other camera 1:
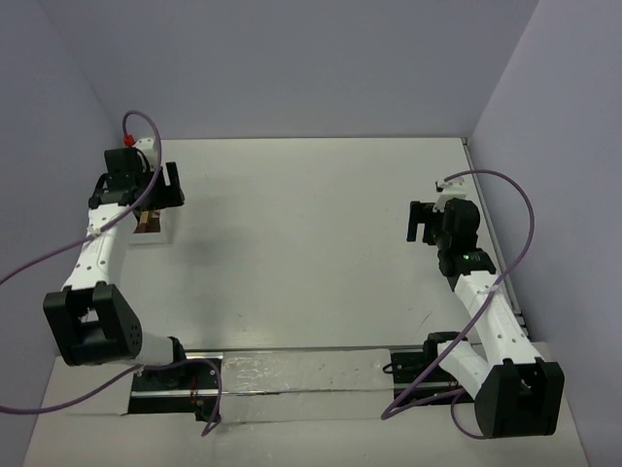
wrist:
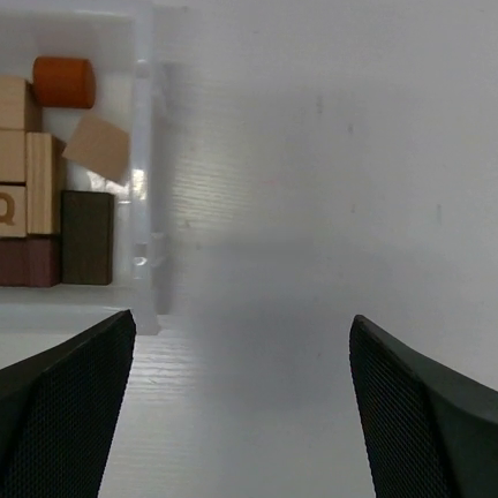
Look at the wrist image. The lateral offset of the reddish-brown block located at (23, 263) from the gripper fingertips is 13.9 cm to the left.
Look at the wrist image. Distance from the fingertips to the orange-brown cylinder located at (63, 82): 20.1 cm.
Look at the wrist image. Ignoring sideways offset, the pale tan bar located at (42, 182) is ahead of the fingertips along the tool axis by 12.4 cm.
